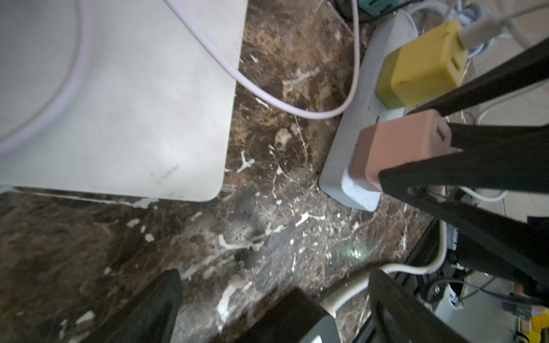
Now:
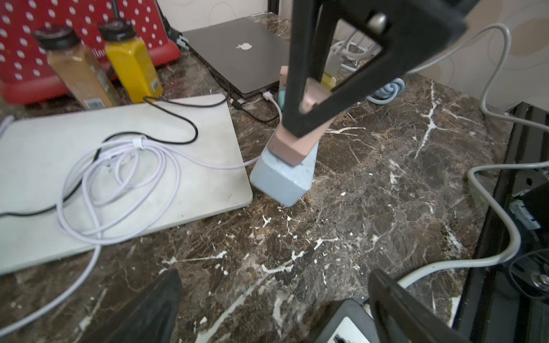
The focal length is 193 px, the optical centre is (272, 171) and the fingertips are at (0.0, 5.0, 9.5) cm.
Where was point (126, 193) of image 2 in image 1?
out of view
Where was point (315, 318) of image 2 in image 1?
[268, 310]
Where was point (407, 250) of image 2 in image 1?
[373, 244]
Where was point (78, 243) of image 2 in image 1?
out of view
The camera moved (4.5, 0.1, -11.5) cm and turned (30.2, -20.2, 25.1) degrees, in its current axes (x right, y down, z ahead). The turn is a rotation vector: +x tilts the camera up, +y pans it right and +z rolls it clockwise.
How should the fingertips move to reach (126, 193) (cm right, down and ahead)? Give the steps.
Same point in image 1: out of view, so can't triangulate
Depth by eye ≈ 22.0 cm
Right of the camera = (x - centre x) × depth / focal length = (126 - 272) × 22.0 / 193 = -16.6 cm
Down from the camera = (y - centre y) × depth / focal length = (193 - 171) × 22.0 / 193 = 2.5 cm
From the fingertips = (right, down, depth) - fingertips = (-16.6, 2.5, 22.0) - (0.0, 5.0, 9.5) = (-16.6, -2.5, 12.5) cm
Is that point where the fingertips would close? no
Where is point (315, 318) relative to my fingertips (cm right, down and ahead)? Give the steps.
Same point in image 1: (268, 310)
Lens distortion: small
Without the rotation = (268, 310) rotated by (-30.2, 20.2, -25.1) degrees = (565, 621)
Disparity in y = 621 - 318 = 303 px
Pixels from centre = 621 - 171 = 450 px
Depth = (focal length × move down - pixels from centre × move ahead) / disparity = (193 × 0.1 - 450 × (-11.5)) / 303 = (19.3 - (-5175)) / 303 = 5194.3 / 303 = 17.1 cm
Right of the camera ≈ 3.9 cm
Down from the camera ≈ 12.3 cm
From the fingertips = (right, down, depth) - fingertips = (3.9, 12.3, 17.1) - (0.0, 5.0, 9.5) = (3.9, 7.3, 7.6) cm
Is that point where the fingertips would close? no
